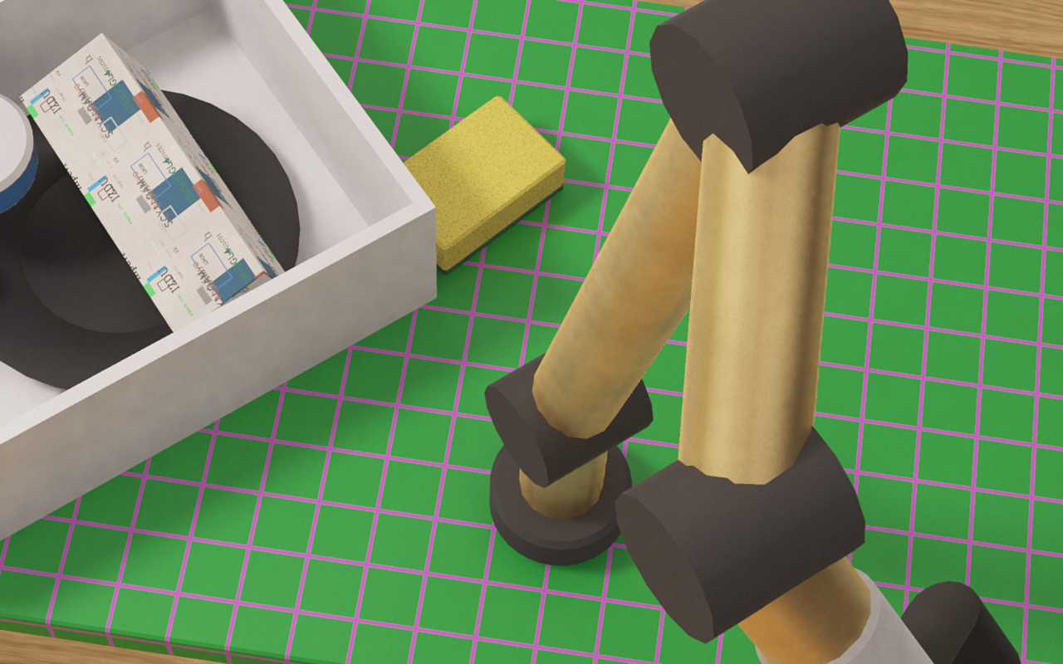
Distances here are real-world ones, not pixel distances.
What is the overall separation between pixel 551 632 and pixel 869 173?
0.414 meters

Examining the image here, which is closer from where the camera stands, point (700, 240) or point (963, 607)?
point (700, 240)

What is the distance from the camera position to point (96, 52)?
1556 mm

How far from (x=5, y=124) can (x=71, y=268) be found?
114 millimetres

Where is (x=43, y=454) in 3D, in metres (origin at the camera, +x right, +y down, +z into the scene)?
(-0.302, 0.076, 1.461)

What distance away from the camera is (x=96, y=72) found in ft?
5.094

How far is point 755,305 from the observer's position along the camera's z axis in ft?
3.026

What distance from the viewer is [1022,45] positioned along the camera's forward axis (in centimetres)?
282.7

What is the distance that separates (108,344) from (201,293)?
0.112 meters

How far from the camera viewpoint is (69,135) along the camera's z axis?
1547 millimetres

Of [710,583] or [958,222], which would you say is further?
[958,222]

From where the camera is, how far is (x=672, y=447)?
1564mm

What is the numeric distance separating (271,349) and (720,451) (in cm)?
64.4

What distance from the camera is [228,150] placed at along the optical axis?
1.645 meters

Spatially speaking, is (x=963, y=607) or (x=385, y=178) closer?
(x=963, y=607)

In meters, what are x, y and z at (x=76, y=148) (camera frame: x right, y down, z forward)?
(-0.297, -0.120, 1.543)

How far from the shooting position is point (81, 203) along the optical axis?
163.0 centimetres
